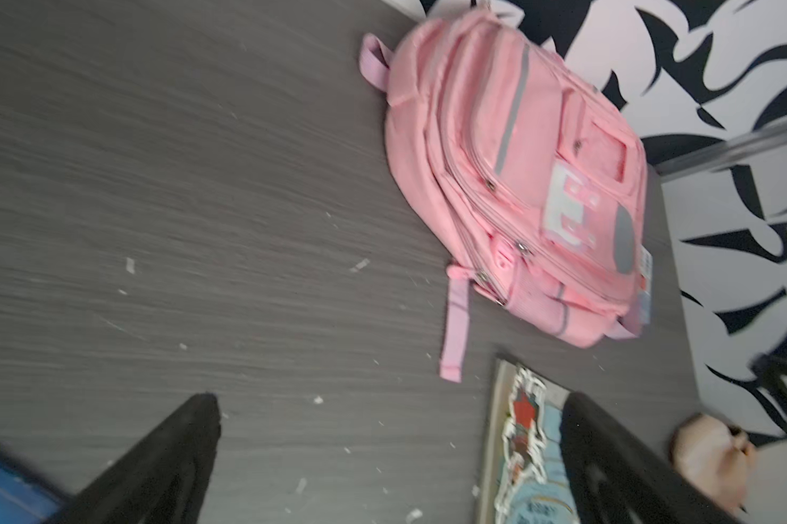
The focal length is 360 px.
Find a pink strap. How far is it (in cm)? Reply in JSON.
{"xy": [376, 55], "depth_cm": 42.6}
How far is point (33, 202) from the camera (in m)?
0.244
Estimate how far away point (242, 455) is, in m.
0.267
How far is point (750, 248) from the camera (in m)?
0.660
